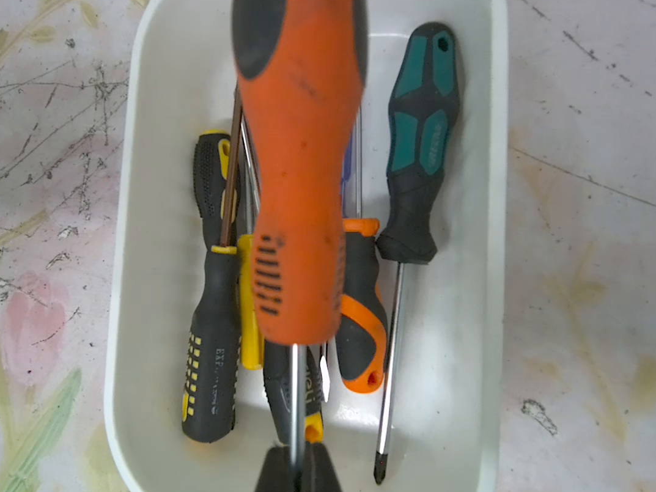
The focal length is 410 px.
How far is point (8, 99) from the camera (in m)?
0.316
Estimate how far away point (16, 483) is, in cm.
28.4
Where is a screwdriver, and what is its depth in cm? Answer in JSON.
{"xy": [214, 341], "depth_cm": 20.9}
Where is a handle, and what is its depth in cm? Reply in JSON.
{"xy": [299, 2], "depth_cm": 6.7}
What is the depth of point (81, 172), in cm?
29.0
